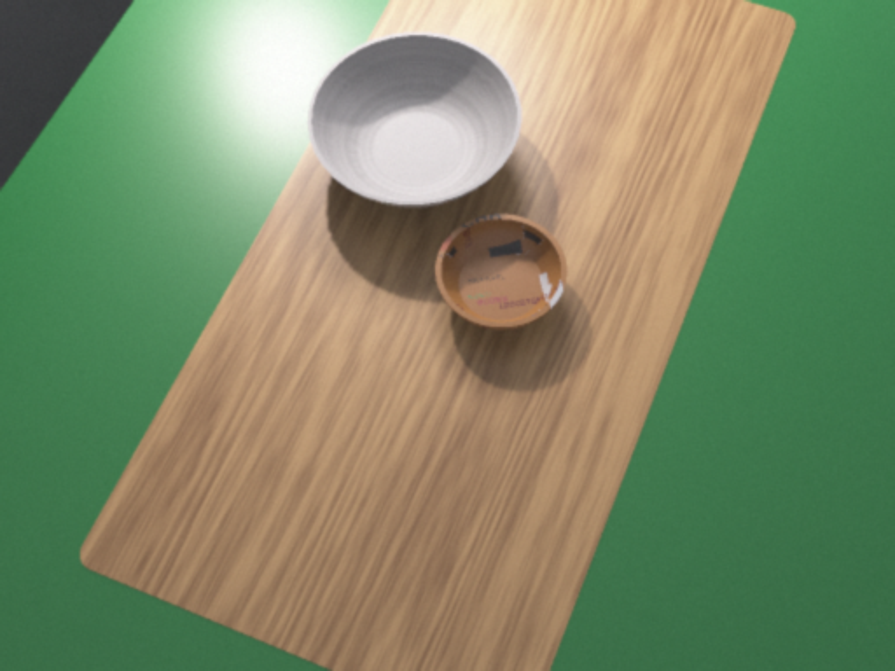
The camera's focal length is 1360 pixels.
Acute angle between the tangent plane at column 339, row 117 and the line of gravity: 43 deg
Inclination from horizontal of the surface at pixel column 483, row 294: 0 deg
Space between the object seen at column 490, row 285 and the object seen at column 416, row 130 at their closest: 1.8 cm
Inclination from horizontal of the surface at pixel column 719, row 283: 0 deg
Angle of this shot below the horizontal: 62 deg
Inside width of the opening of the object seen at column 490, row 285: 8.3 cm
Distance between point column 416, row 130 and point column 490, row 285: 14.7 cm
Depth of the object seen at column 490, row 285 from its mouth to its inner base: 1.9 cm
